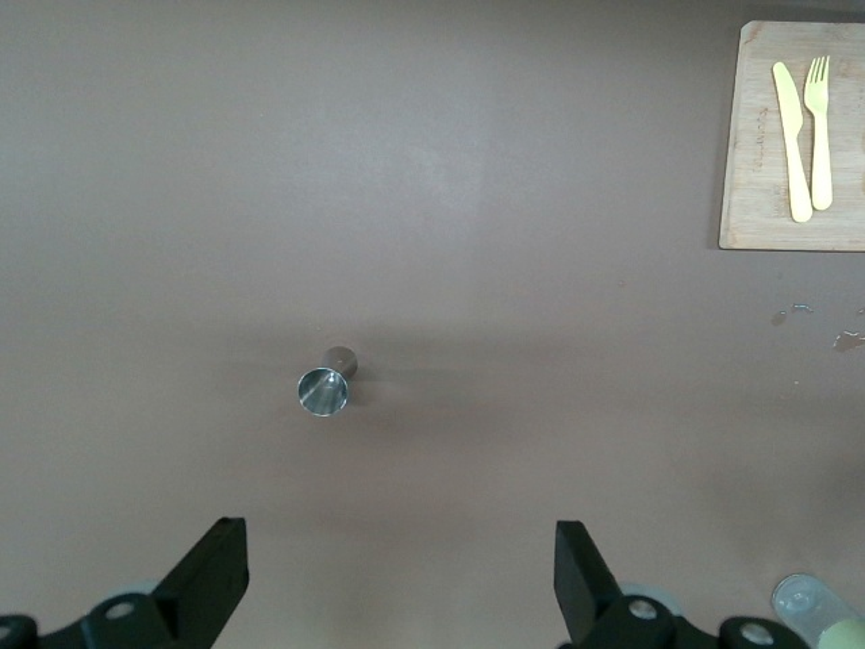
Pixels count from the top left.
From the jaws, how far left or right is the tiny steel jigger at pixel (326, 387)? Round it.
10 cm left
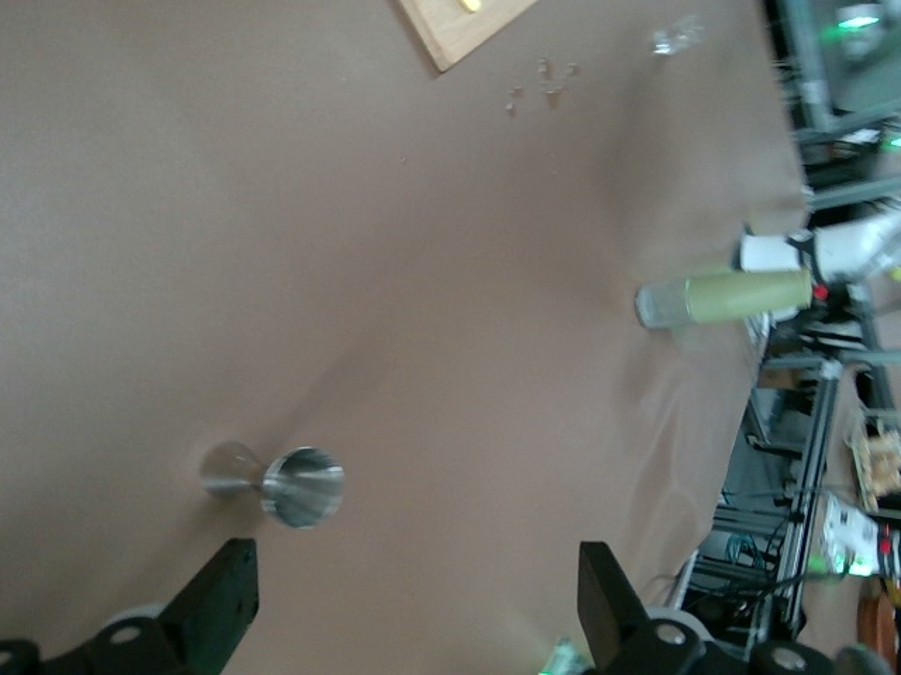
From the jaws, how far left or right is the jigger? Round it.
10 cm left
